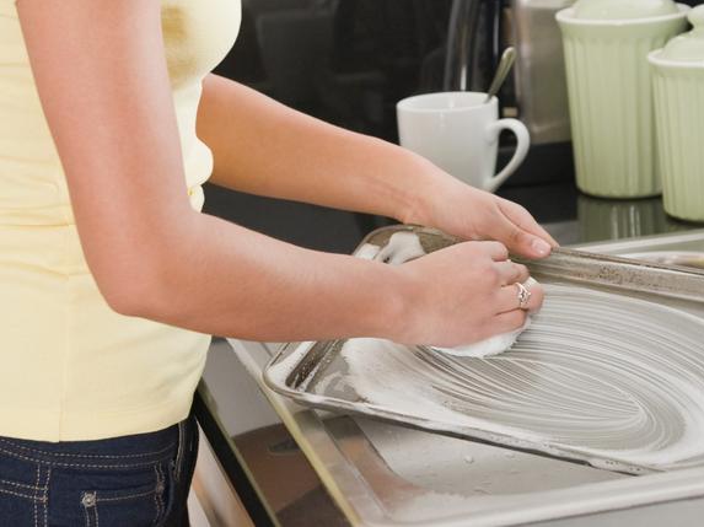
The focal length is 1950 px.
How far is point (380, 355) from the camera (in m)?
1.452
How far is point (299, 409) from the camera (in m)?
1.395
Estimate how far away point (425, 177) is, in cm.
161.0
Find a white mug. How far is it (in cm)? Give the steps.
Pixel: (461, 135)
Edges: (398, 108), (521, 161)
Size in pixels = √((521 - 398)² + (161 - 108)²) = 134 px
Actual size ≈ 12.7 cm
Distance from the camera = focal length × actual size / size in pixels = 1950 × 12.7 / 134 = 184.8 cm
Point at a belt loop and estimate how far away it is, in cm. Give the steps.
Pixel: (179, 450)
Edges: (177, 480), (182, 420)
Size in pixels = √((182 - 177)² + (480 - 420)²) = 60 px
Actual size ≈ 4.4 cm
Distance from the camera = focal length × actual size / size in pixels = 1950 × 4.4 / 60 = 143.0 cm
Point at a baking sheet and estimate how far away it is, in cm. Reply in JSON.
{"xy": [633, 370], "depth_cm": 144.0}
